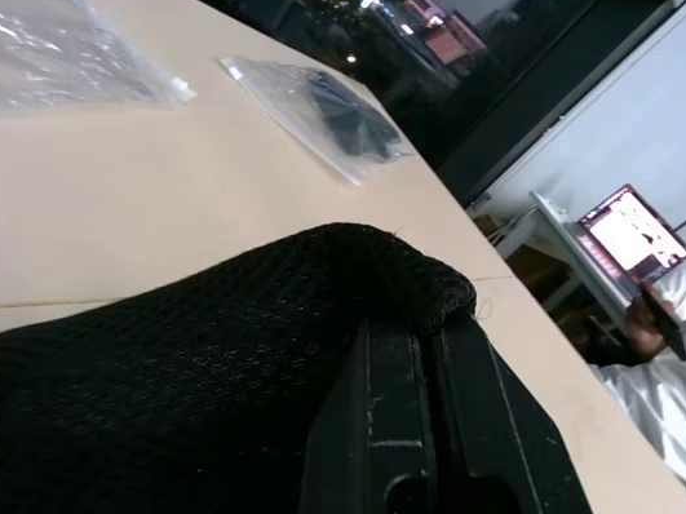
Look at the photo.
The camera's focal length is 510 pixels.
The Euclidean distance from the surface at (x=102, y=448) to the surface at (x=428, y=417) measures sixty-four millimetres.
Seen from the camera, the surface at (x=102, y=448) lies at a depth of ninety-three millimetres.
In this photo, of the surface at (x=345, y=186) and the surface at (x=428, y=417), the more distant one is the surface at (x=345, y=186).
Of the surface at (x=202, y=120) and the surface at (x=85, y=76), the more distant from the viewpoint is the surface at (x=202, y=120).
